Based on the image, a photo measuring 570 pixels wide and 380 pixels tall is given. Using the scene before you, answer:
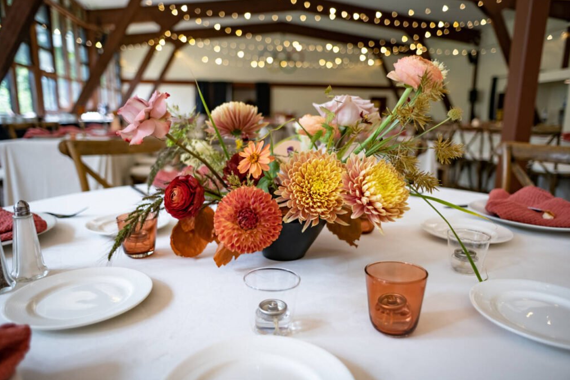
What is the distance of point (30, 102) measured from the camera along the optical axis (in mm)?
6127

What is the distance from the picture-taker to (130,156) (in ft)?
12.3

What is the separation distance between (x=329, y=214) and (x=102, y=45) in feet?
33.9

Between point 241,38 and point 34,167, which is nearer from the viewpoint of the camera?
point 34,167

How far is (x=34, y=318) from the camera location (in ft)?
1.75

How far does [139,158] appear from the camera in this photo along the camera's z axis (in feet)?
13.3

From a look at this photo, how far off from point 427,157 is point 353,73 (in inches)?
424

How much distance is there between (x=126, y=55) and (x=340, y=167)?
13.1m

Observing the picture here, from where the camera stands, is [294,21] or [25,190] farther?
[294,21]

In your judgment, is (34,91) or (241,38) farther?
(241,38)

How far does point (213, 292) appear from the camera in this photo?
0.65 m

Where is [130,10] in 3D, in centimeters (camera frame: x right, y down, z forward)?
(-265, -307, 620)

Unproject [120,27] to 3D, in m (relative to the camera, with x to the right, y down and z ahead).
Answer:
(-2.96, -2.92, 6.49)

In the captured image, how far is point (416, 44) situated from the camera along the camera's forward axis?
9.22 metres

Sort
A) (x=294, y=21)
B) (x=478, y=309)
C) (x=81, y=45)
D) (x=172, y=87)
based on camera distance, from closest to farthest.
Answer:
(x=478, y=309) < (x=81, y=45) < (x=294, y=21) < (x=172, y=87)

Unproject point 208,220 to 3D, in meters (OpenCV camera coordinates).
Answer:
(-0.15, 0.06, 0.72)

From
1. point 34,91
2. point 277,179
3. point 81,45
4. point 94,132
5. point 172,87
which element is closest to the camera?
point 277,179

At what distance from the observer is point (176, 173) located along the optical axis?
0.91 metres

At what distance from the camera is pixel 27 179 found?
3118 mm

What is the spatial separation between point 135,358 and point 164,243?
45 cm

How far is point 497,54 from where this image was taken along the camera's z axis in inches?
361

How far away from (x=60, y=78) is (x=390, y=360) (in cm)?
862

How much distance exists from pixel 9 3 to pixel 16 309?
710cm
